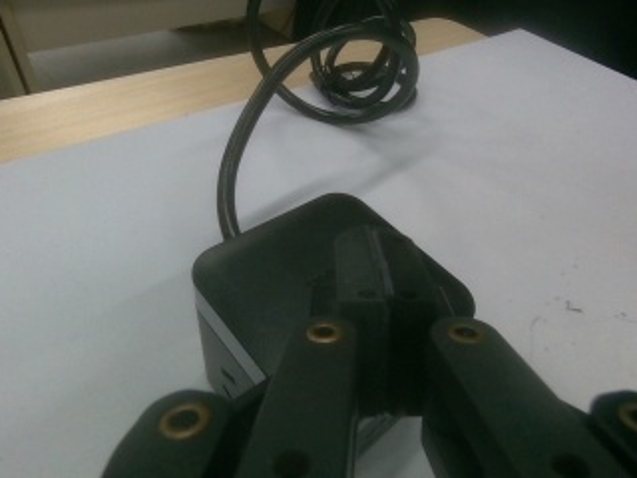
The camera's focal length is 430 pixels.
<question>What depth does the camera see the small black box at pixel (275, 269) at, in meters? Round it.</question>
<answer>0.12 meters</answer>
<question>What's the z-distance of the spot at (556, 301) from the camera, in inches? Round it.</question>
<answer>8 inches</answer>
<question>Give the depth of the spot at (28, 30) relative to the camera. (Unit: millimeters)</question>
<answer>1128 millimeters</answer>
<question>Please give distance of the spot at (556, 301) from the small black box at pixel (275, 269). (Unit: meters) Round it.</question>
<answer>0.15 meters</answer>
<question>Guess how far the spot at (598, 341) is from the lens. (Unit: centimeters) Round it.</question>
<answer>18 centimeters</answer>
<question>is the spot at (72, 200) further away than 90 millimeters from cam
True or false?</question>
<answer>True</answer>
